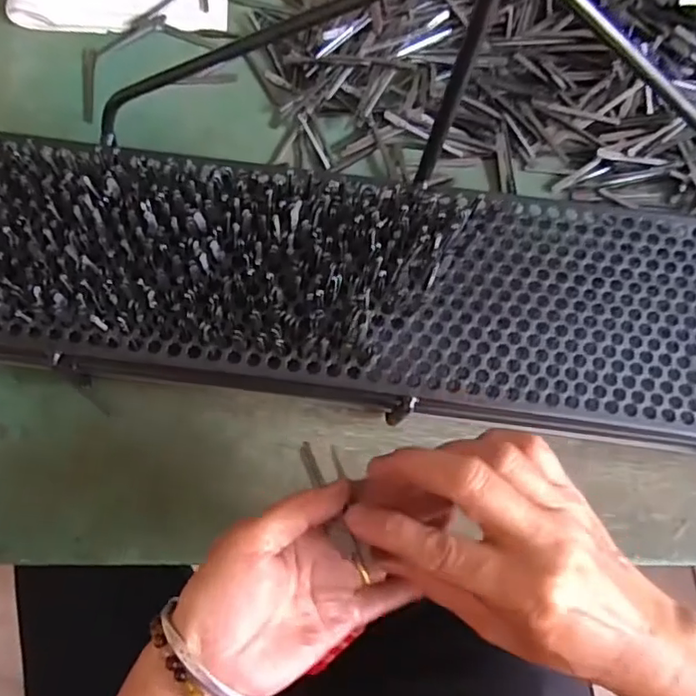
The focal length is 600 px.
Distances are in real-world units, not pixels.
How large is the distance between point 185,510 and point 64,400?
11.1 centimetres

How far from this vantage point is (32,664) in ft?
1.418

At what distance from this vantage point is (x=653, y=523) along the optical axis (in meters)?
0.414

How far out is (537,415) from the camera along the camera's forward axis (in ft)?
1.163

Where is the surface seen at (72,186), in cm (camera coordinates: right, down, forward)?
(-16.8, -9.8, 35.4)

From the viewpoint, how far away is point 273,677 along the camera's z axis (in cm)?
27.0

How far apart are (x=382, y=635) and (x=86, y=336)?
0.996ft

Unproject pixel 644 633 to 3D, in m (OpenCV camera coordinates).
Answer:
(0.125, 0.122, 0.260)

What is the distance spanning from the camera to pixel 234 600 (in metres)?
0.263

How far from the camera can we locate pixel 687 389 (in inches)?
14.89

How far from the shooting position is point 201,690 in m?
0.255

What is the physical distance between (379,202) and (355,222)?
2.2cm

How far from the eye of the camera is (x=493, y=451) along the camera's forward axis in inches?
10.37

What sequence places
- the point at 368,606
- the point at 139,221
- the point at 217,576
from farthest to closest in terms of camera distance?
the point at 139,221 > the point at 368,606 > the point at 217,576

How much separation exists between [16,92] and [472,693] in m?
0.563

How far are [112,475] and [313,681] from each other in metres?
0.212

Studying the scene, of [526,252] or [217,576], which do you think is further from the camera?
[526,252]

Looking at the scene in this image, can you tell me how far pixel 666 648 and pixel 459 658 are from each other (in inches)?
7.98

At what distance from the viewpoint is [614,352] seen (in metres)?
0.378

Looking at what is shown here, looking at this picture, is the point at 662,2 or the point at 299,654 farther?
the point at 662,2

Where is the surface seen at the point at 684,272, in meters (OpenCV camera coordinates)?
(0.212, -0.047, 0.401)

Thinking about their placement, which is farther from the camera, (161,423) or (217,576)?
(161,423)

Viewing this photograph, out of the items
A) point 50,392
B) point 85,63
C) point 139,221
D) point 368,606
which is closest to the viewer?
point 368,606
